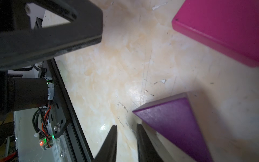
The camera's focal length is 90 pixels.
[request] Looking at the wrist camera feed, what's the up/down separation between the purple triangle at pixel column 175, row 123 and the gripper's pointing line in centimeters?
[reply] up 3.7cm
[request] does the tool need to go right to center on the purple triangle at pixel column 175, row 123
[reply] yes
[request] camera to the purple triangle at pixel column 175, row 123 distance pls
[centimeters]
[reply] ~5.9cm
